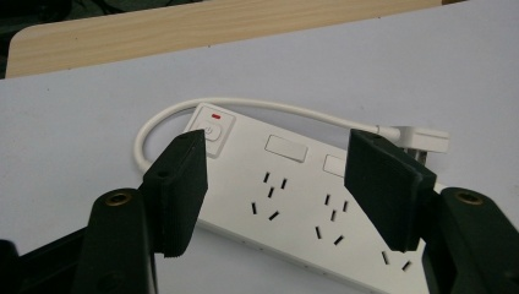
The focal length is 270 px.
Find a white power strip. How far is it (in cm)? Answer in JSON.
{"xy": [294, 202], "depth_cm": 17.7}
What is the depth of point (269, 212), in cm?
17.4
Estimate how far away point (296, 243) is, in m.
0.167
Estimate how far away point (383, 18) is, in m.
0.304
